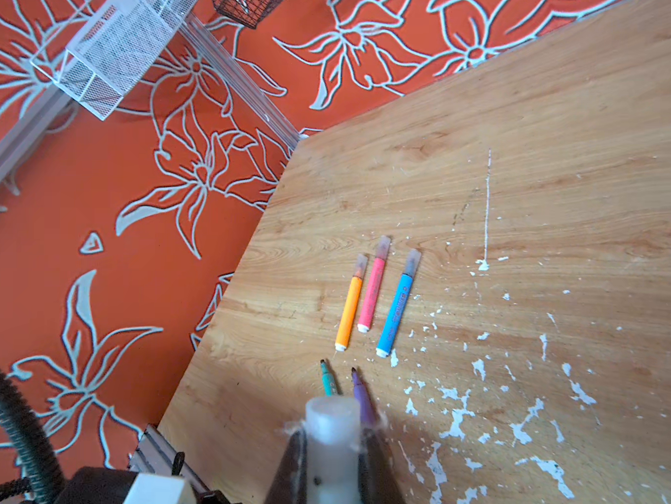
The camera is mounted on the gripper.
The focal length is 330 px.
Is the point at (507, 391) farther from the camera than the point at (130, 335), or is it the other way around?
The point at (130, 335).
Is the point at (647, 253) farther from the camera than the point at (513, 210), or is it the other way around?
The point at (513, 210).
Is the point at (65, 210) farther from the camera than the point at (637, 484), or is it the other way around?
The point at (65, 210).
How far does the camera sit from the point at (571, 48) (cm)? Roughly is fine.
45 centimetres.
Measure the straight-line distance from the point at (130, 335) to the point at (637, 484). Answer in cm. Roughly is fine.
75 centimetres.
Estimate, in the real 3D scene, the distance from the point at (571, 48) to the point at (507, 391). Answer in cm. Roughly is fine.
43 centimetres.
